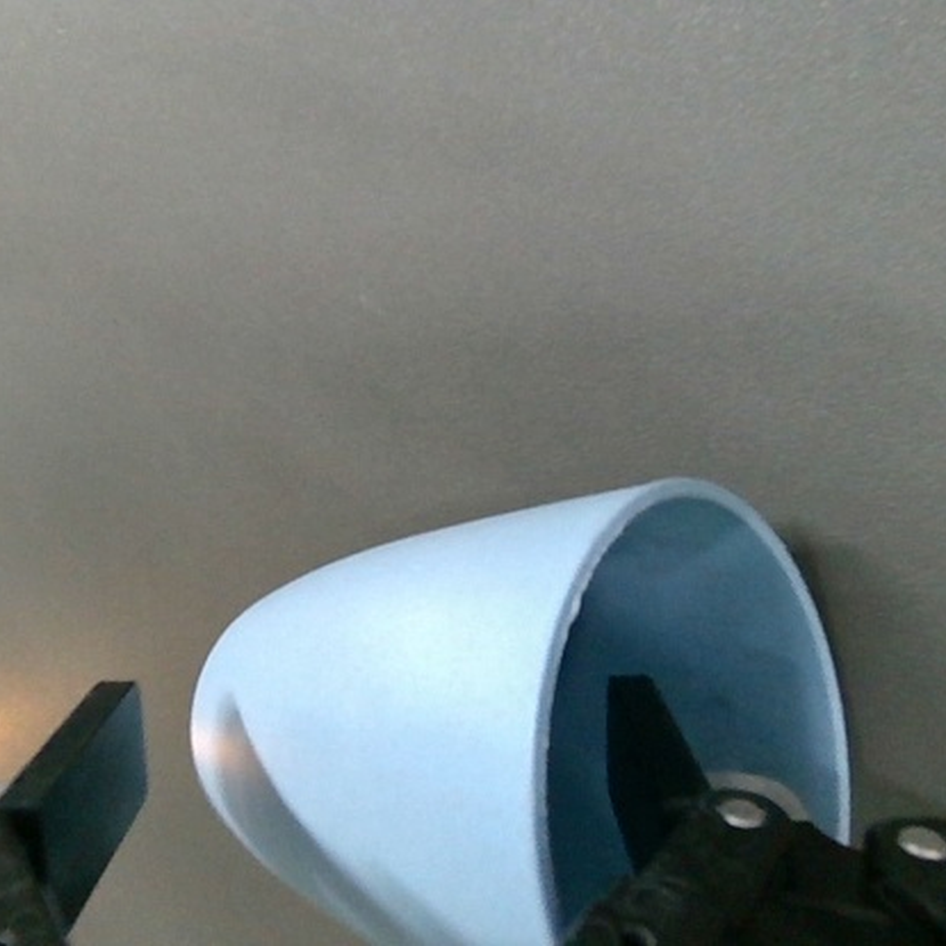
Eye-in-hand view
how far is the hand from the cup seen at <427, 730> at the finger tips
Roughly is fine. 6cm
